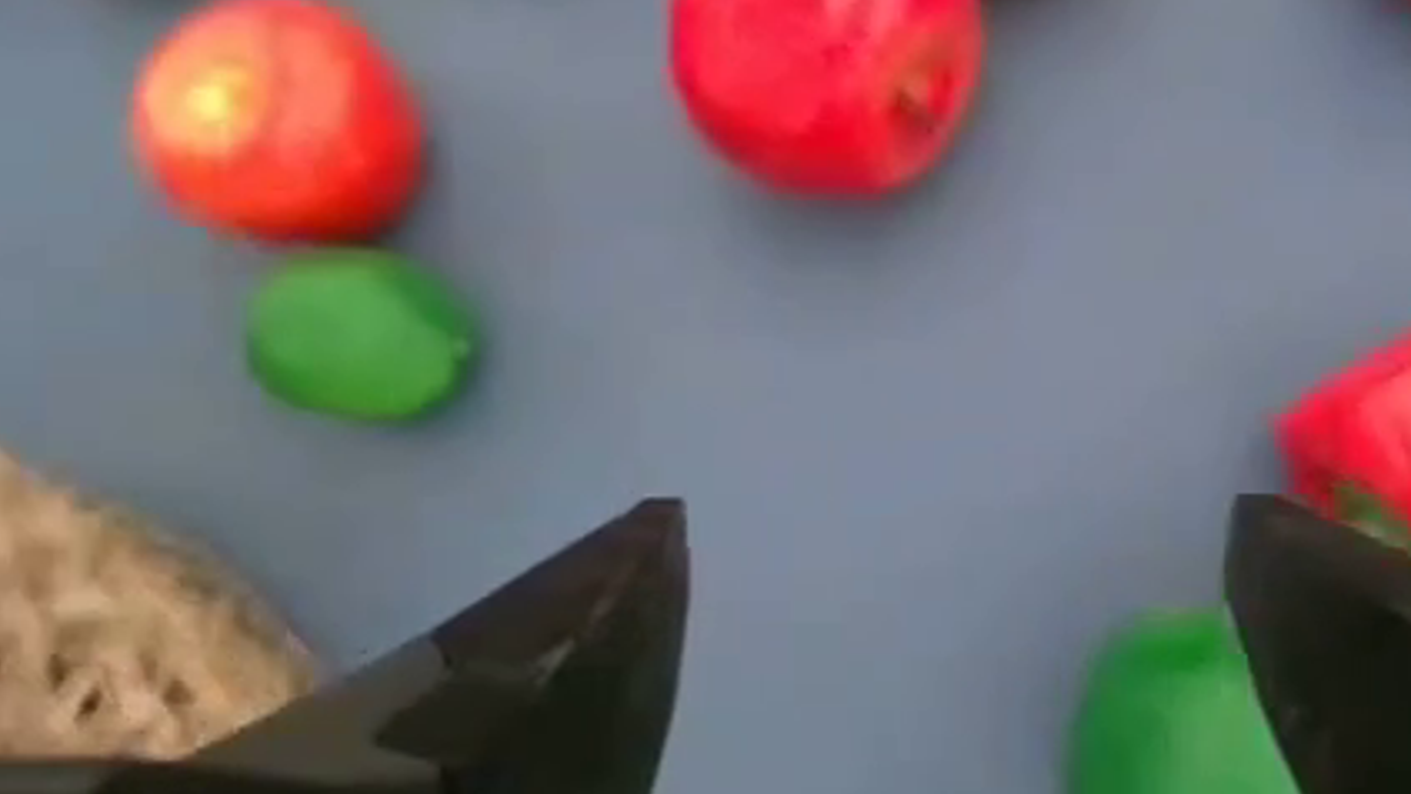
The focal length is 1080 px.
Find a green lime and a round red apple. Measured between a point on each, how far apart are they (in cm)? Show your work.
Green lime: pixel (361, 328), depth ≈ 29.8 cm
Round red apple: pixel (828, 41), depth ≈ 25.8 cm
Gap across the image ≈ 14.7 cm
Depth gap = 29.8 - 25.8 = 4.0 cm
Distance = sqrt(gap across the image^2 + depth gap^2) = sqrt(14.7^2 + 4.0^2) = 15.2 cm
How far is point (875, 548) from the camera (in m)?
0.297
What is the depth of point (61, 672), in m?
0.209
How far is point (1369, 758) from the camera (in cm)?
8.1
